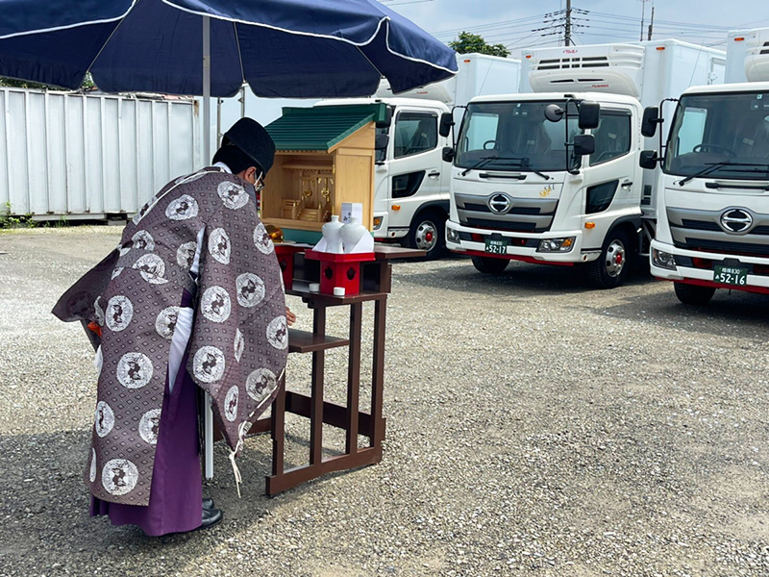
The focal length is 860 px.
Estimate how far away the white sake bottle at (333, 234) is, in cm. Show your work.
Endpoints: (333, 215), (333, 253)
Actual size ≈ 17.3 cm
Size in the image = 253 − 215 = 38 px
Depth = focal length × actual size / size in the image = 860 × 17.3 / 38 = 391.5 cm
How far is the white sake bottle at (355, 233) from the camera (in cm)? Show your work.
Endpoints: (364, 226), (344, 251)
Actual size ≈ 14.8 cm
Size in the image = √((364 − 344)² + (251 − 226)²) = 32 px
Depth = focal length × actual size / size in the image = 860 × 14.8 / 32 = 397.8 cm
